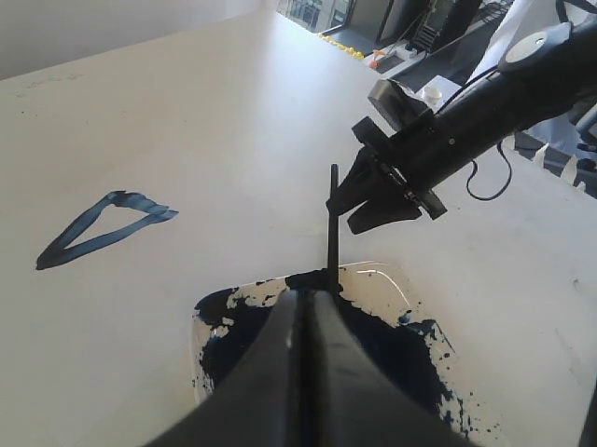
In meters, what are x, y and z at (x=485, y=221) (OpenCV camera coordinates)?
(0.239, 0.024, 0.587)

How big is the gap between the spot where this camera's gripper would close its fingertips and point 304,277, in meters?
0.329

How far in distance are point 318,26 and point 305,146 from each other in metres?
2.277

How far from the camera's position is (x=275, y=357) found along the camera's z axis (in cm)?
8.4

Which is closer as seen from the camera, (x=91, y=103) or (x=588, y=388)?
(x=588, y=388)

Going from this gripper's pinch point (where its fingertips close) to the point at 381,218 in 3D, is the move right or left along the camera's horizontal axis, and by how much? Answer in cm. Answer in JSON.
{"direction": "right", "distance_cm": 7.6}

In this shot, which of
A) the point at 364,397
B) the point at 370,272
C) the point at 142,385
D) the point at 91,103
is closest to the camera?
the point at 364,397

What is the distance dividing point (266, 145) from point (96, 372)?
346 mm

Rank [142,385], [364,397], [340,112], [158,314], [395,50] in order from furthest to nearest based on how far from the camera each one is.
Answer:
[395,50]
[340,112]
[158,314]
[142,385]
[364,397]

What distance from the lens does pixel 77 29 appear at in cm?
67.2

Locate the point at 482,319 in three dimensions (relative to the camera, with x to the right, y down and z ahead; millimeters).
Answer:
(189, 120, 471)

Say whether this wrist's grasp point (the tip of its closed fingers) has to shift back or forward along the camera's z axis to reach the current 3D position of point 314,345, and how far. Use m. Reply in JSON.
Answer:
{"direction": "back", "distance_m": 0.030}

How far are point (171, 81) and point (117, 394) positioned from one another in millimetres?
470

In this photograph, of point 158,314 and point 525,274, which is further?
point 525,274

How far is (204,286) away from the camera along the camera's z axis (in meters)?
0.435

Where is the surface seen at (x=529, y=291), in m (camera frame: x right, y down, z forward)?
(0.257, 0.098, 0.513)

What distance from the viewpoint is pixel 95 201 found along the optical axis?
0.487 m

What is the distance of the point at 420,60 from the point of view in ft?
8.145

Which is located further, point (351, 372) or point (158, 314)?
point (158, 314)

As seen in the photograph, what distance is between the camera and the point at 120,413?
13.59 inches

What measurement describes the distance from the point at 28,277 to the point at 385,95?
351 millimetres

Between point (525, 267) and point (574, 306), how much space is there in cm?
6.2

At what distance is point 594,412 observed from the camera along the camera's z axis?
1.370ft

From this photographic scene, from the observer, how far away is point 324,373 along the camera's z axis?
7.9 centimetres

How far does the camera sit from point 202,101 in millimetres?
663

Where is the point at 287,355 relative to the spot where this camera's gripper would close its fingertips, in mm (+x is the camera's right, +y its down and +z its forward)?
(-3, -4, -35)

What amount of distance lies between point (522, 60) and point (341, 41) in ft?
7.532
